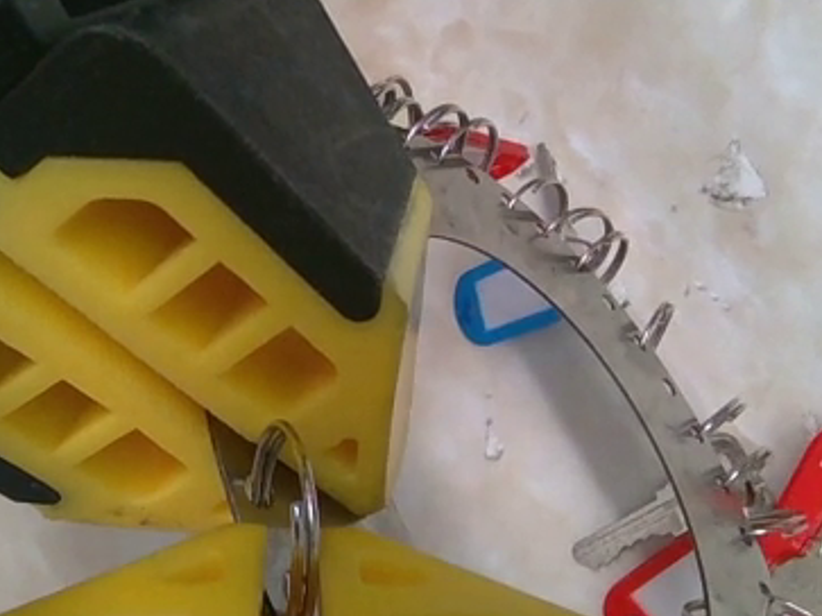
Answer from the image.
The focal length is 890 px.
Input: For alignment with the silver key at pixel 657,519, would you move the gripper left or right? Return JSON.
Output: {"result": "right"}
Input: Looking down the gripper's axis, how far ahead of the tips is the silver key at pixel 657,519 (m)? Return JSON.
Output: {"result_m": 0.107}
